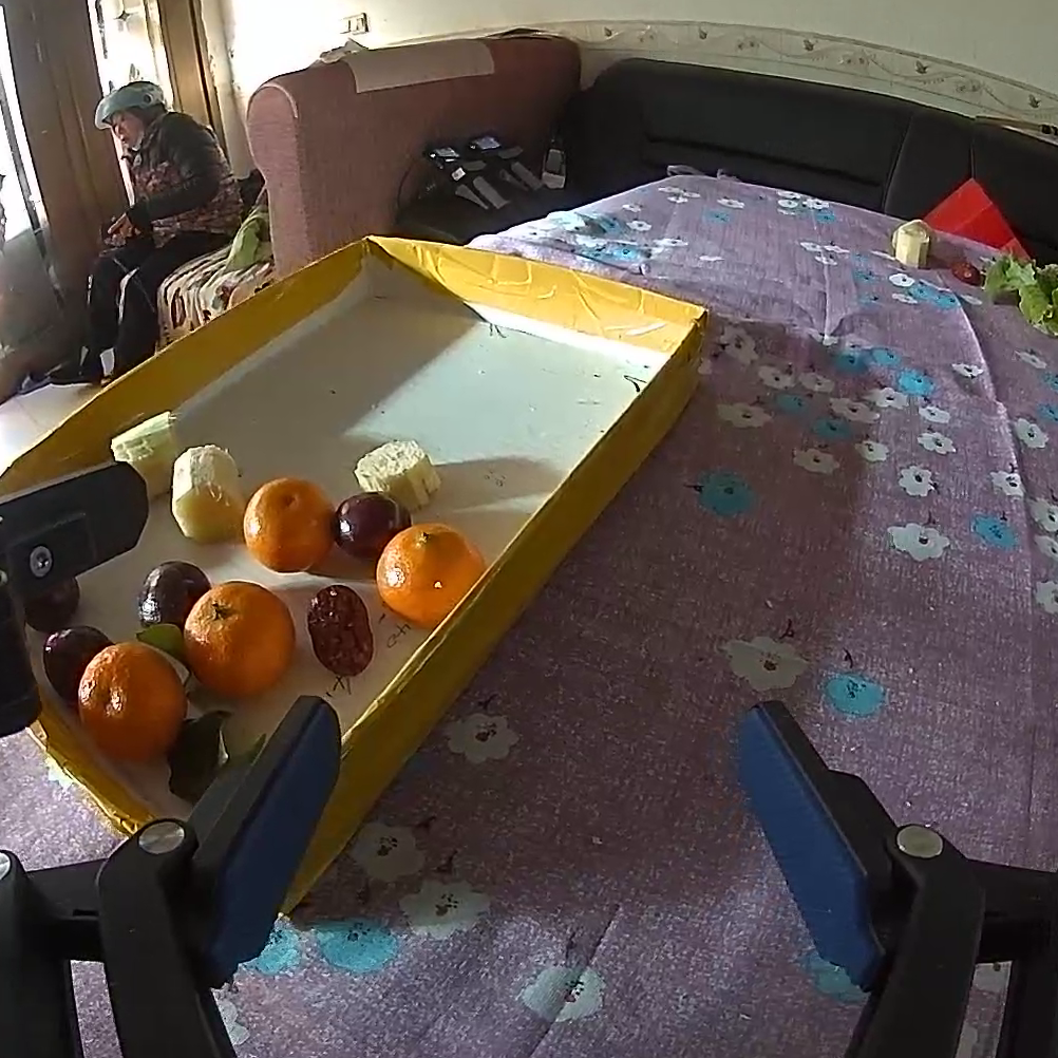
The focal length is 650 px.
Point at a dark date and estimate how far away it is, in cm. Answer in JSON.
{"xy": [338, 623], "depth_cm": 19.3}
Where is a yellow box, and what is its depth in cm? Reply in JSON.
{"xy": [479, 337], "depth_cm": 34.7}
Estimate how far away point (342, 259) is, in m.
0.359
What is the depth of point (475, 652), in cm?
18.5
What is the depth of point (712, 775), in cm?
17.2
